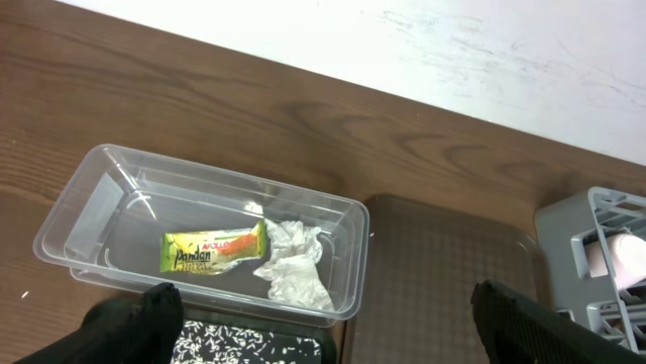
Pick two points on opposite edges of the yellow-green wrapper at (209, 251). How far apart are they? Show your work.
True span ~ 12.8 cm
Endpoints: (161, 258), (266, 243)
Apparent span = sqrt((266 - 161)**2 + (258 - 243)**2) = 106 px
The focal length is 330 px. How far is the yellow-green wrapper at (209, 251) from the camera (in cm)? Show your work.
Distance from the camera = focal length * true span / apparent span = 330 * 12.8 / 106 = 39.8 cm
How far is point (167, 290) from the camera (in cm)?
8.8
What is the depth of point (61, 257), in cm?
30.7
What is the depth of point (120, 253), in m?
0.404
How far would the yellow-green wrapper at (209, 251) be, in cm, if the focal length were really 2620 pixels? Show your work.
Distance from the camera = focal length * true span / apparent span = 2620 * 12.8 / 106 = 316.4 cm
